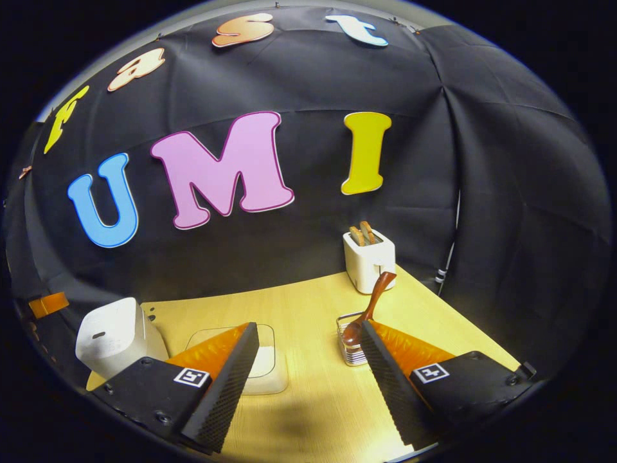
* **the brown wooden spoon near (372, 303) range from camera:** 358 millimeters
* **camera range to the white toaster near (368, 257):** 544 millimeters
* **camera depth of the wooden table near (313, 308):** 562 millimeters
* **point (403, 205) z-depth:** 675 millimeters
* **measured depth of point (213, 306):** 624 millimeters
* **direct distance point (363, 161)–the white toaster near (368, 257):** 323 millimeters
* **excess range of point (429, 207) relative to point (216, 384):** 593 millimeters
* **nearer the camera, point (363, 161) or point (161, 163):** Point (161, 163)
